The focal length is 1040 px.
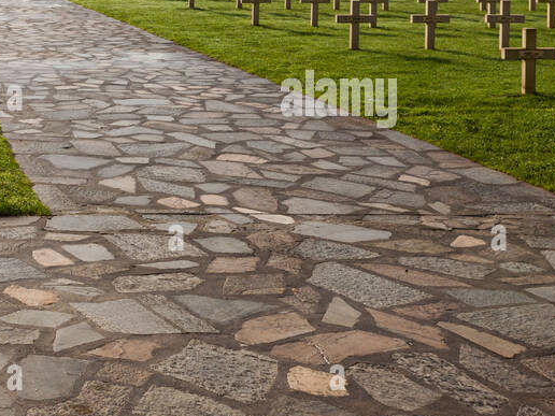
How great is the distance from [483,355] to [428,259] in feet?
4.40

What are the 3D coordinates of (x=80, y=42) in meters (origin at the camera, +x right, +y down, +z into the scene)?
(-3.10, -2.61, 16.40)

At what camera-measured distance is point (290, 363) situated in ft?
13.2

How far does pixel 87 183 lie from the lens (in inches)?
279

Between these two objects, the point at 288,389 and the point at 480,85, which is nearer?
the point at 288,389

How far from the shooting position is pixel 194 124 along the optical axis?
9330 millimetres

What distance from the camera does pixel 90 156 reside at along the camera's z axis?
7.97 meters

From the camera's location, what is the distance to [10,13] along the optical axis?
2241cm

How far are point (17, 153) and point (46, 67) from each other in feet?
18.3

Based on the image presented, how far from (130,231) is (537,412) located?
2.95 metres

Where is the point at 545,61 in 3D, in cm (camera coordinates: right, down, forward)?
(360, -196, 1363)

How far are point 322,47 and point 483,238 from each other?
9.85m

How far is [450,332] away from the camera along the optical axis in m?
4.35

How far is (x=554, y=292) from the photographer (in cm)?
486

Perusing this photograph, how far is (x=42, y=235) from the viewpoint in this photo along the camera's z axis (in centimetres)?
580

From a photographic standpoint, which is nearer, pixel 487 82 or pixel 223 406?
pixel 223 406

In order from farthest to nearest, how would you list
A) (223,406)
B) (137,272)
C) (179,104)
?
1. (179,104)
2. (137,272)
3. (223,406)

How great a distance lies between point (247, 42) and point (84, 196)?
9888mm

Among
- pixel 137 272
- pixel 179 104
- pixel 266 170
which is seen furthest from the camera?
pixel 179 104

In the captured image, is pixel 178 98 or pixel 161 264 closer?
pixel 161 264

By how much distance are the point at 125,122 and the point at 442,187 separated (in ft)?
11.4

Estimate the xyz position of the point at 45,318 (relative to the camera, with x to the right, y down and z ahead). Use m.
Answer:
(-0.98, 0.47, 4.50)

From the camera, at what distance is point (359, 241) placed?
18.8 ft
